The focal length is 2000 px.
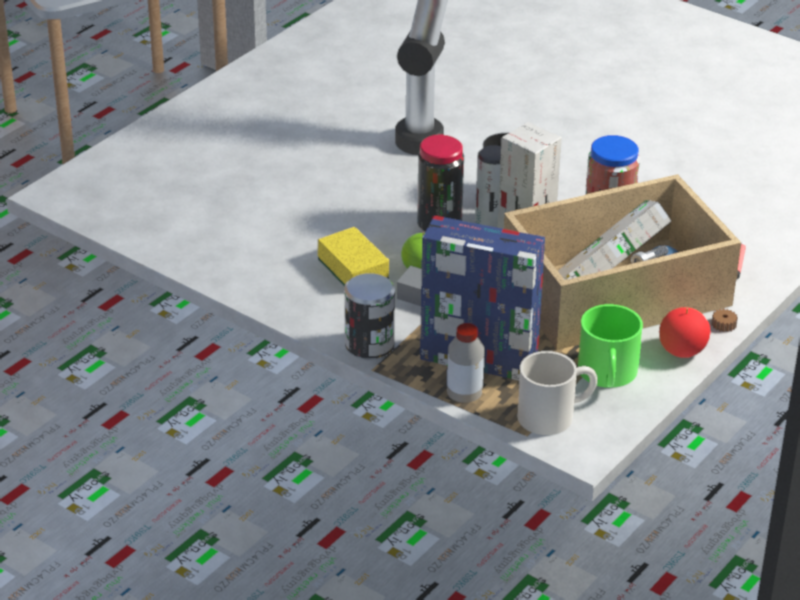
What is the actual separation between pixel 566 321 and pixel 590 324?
0.038m

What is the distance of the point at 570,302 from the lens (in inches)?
115.76

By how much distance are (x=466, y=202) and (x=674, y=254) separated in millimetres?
447

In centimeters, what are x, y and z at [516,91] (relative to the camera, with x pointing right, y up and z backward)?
(20.8, 37.3, -358.2)

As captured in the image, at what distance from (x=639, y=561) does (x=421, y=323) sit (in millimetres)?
846

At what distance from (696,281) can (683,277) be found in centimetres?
2.7

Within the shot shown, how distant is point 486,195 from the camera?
10.472ft

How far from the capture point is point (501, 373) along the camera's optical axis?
2930mm

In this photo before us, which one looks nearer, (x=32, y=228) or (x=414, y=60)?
(x=414, y=60)

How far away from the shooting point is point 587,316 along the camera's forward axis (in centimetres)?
292.4

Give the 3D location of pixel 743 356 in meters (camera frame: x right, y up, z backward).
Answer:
(0.687, -0.113, -4.006)

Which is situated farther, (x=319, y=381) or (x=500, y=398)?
(x=319, y=381)

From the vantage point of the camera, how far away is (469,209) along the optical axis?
328.2 cm

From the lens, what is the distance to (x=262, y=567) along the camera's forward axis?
3.518 meters

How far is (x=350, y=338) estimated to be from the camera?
295.1 centimetres

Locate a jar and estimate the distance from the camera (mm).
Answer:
(440, 179), 3150 mm

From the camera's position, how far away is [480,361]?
2.854 meters

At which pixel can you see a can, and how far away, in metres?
(369, 316), 2.911 metres

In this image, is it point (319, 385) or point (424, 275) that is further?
point (319, 385)
